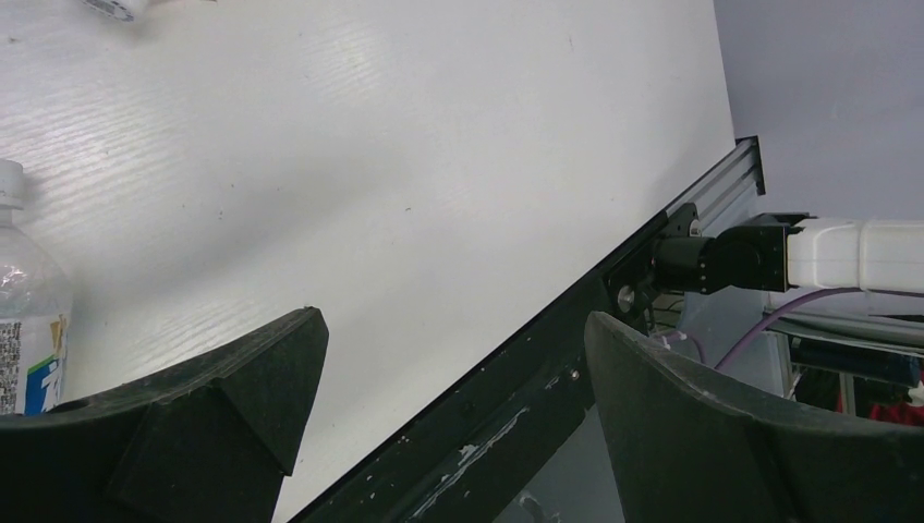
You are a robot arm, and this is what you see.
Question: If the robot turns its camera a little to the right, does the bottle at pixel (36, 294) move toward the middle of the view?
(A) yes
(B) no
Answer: B

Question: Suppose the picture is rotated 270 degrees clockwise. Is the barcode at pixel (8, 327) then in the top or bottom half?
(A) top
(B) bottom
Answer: B

